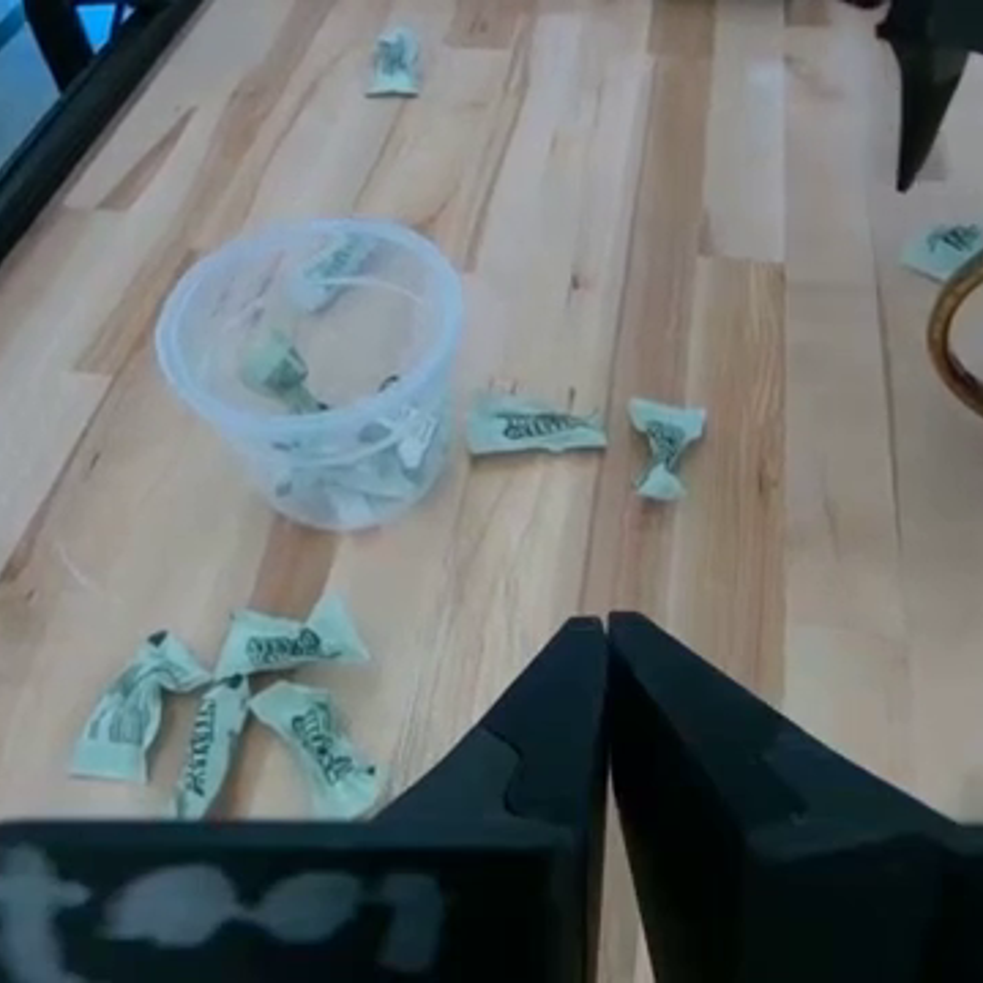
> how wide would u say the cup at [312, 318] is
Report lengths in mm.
99 mm.
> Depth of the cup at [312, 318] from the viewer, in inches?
14.3 in.
